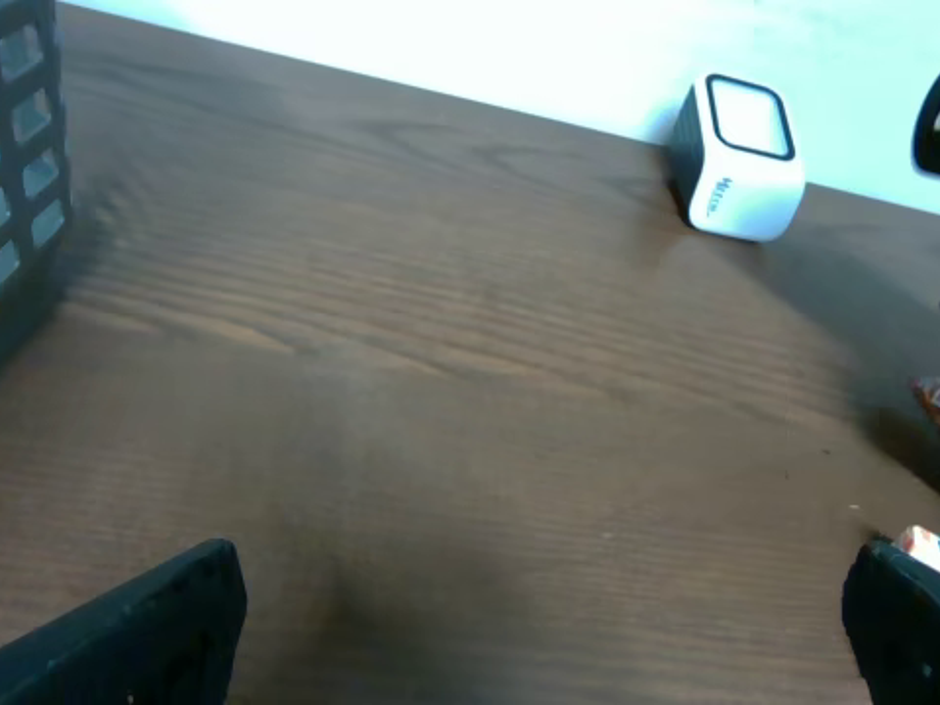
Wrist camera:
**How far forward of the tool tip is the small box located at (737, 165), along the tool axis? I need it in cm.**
41.7 cm

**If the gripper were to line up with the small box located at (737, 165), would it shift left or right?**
Right

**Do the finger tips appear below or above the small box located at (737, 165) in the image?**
Below

